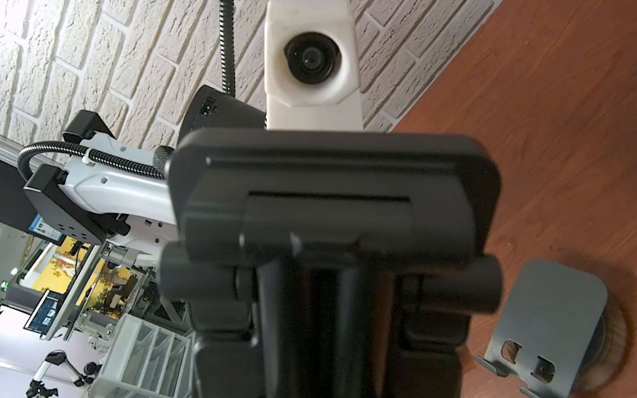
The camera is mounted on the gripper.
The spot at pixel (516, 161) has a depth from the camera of 40 cm.
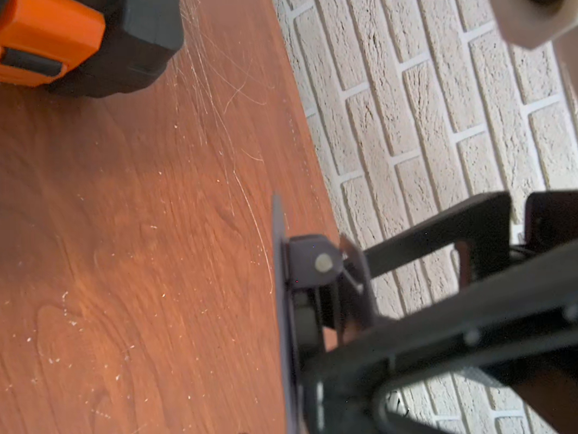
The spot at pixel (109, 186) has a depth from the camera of 22 cm.
